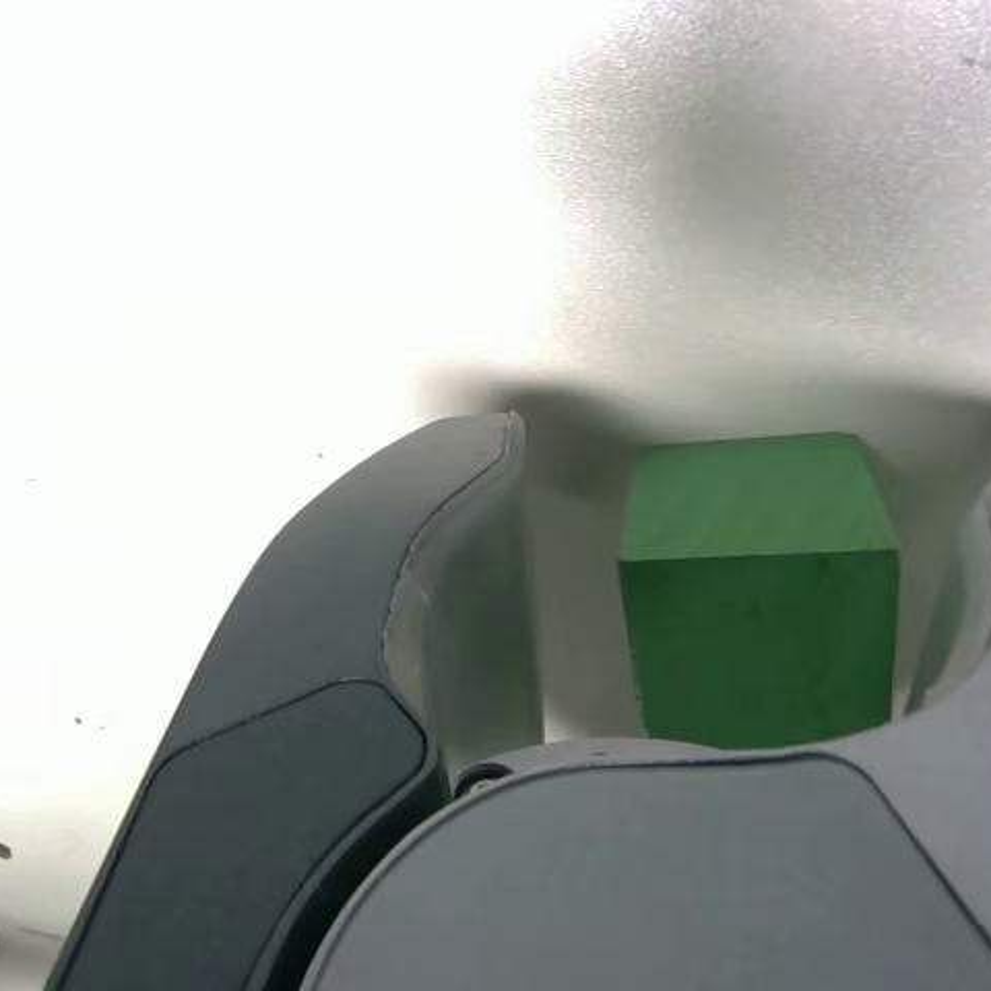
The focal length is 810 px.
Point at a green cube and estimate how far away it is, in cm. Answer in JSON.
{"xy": [758, 597], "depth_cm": 11.7}
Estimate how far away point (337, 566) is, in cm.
9.0
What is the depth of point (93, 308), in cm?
16.1
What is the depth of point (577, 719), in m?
0.190
